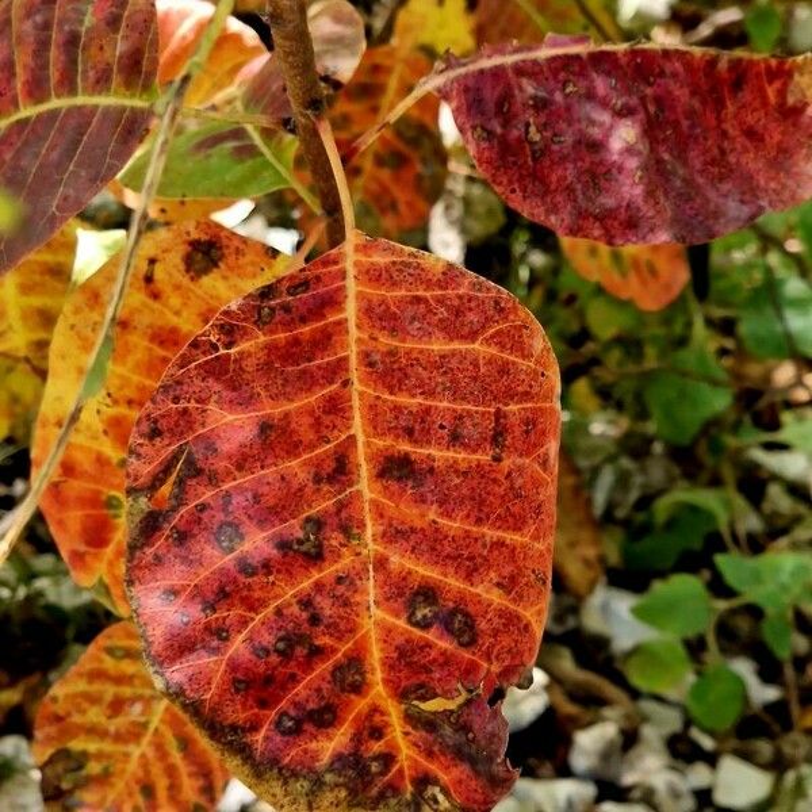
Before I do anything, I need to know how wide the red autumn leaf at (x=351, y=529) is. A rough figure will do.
5 cm
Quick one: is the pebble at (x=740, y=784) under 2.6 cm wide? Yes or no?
Yes
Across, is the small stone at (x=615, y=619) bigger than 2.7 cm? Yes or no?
No
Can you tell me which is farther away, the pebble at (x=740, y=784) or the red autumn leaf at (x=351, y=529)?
The pebble
